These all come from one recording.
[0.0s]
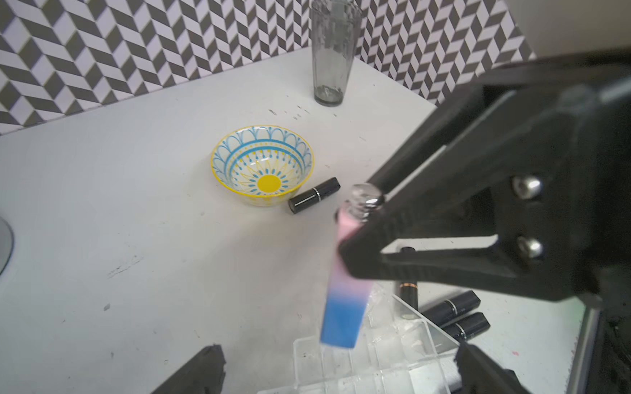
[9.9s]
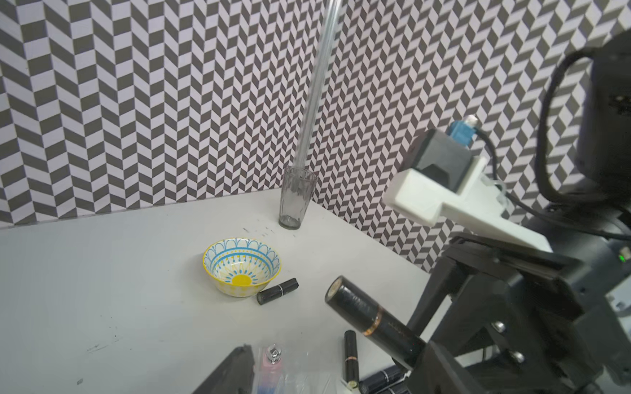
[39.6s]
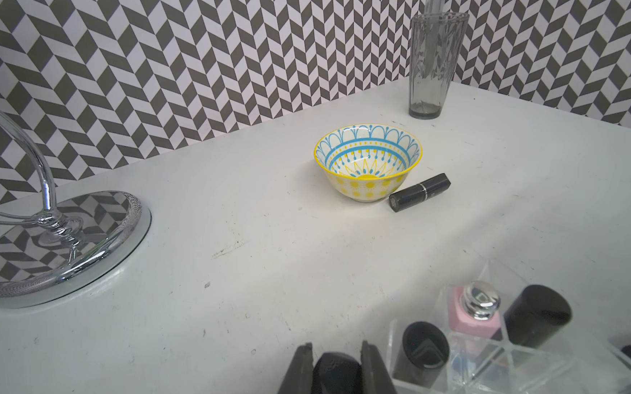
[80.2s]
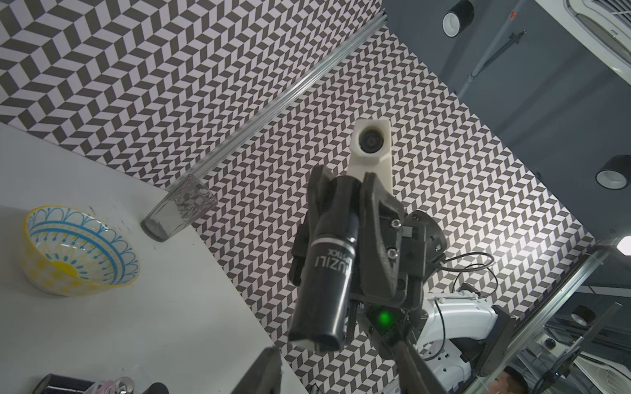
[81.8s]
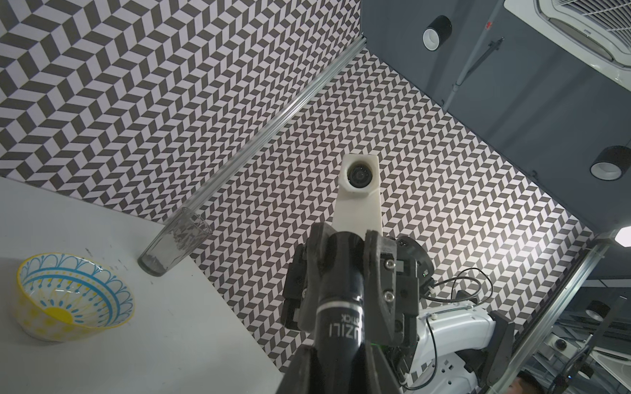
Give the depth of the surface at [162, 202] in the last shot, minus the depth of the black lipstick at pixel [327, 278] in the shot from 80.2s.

0.665 m

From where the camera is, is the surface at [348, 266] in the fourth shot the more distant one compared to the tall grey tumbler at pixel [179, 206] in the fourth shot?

no

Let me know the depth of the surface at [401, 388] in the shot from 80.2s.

around 0.074 m

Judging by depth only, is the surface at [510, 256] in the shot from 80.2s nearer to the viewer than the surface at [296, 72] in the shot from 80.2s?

yes

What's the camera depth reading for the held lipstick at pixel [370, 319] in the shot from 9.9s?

around 0.126 m

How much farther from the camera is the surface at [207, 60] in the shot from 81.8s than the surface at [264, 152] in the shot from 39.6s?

0.210 m

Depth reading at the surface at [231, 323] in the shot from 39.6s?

around 0.197 m

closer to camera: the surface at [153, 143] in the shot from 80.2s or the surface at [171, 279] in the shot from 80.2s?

the surface at [171, 279] in the shot from 80.2s

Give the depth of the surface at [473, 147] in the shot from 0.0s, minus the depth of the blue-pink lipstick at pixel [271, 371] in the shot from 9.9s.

-0.236 m

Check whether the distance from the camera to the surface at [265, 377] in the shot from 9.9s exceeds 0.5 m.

no

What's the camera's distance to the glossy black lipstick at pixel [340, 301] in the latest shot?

around 0.098 m

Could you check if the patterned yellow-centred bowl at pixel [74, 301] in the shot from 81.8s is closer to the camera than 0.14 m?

no

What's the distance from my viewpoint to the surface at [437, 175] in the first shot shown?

around 0.075 m

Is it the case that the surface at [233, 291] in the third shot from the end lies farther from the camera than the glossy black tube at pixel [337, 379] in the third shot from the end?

yes

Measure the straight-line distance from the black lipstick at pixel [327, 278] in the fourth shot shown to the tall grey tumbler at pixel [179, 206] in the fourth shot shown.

around 0.549 m

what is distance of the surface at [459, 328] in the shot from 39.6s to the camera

around 0.118 m

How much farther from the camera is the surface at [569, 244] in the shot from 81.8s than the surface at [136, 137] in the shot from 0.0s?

0.280 m

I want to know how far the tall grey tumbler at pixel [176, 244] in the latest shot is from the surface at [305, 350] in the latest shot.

around 0.572 m

